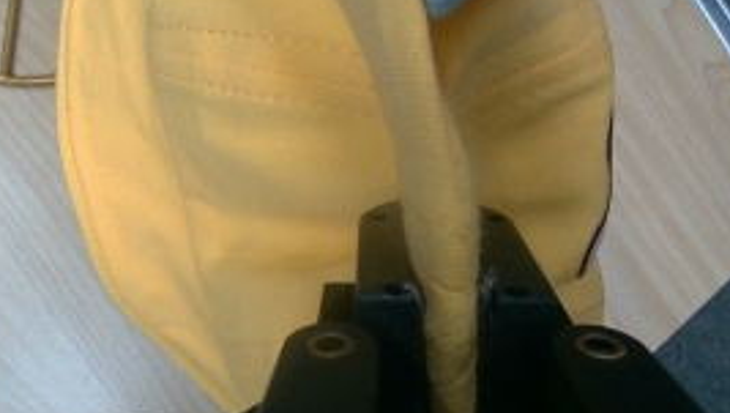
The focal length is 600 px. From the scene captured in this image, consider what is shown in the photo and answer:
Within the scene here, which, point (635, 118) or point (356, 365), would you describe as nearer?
point (356, 365)

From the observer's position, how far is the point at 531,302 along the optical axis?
77 mm

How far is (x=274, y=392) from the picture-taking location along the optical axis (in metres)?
0.06

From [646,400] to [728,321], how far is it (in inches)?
46.92

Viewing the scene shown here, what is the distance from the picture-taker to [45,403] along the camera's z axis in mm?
294

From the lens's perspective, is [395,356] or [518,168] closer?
[395,356]

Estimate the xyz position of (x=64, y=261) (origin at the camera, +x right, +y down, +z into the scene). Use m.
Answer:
(-0.154, 0.028, 0.304)

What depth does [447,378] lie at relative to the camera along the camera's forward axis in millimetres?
84

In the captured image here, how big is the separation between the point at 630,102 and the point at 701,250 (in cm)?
10.5

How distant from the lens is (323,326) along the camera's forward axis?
77 millimetres

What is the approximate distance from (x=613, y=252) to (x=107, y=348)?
11.63 inches

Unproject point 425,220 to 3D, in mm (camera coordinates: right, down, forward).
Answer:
(8, 2, 83)

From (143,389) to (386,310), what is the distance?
266 mm

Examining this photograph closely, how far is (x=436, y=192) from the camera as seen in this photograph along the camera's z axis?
0.08m

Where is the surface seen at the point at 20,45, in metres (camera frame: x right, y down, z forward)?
(-0.179, -0.084, 0.311)

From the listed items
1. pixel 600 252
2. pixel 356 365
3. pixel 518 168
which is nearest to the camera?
pixel 356 365

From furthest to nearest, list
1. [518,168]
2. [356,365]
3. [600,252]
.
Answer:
[600,252]
[518,168]
[356,365]

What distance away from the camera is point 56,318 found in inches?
11.82

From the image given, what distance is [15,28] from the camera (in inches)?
12.24

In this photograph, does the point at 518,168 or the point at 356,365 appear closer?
the point at 356,365

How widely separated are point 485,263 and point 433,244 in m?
0.01

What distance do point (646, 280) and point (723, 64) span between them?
0.515ft

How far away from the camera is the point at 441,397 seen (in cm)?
8.5
